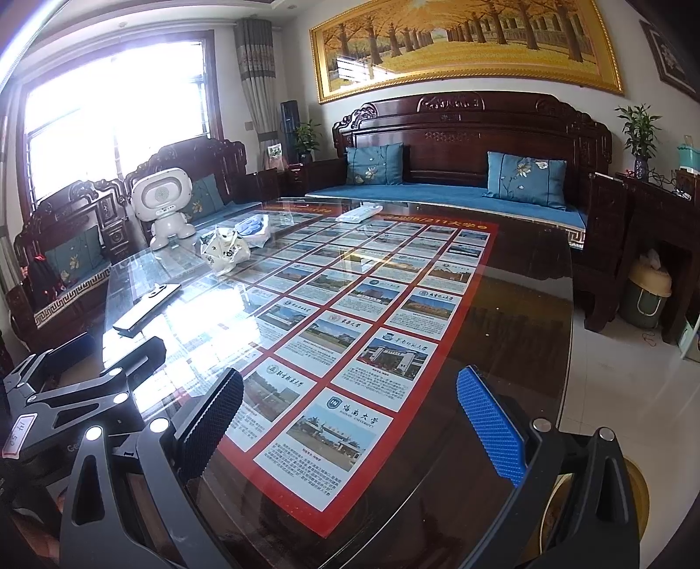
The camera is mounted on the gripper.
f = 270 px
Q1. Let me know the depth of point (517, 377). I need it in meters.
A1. 0.213

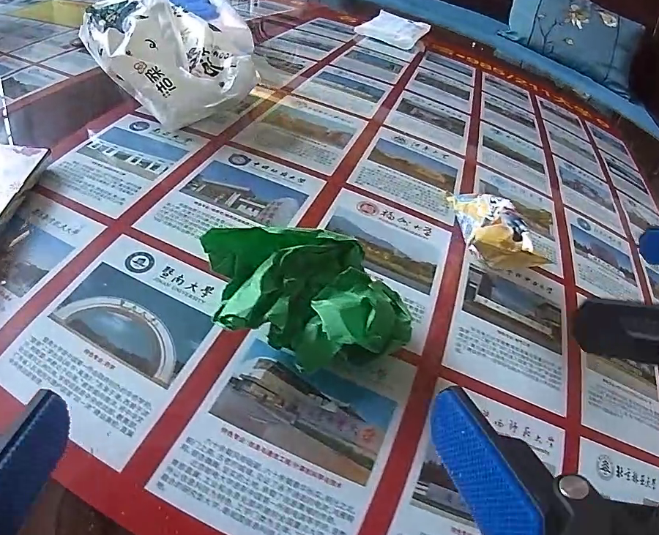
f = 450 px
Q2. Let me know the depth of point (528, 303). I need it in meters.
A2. 0.238

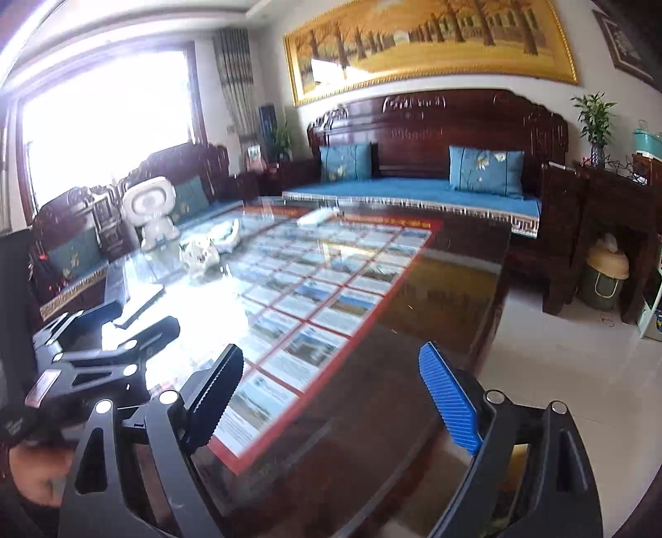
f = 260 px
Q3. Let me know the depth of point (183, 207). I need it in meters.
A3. 1.840

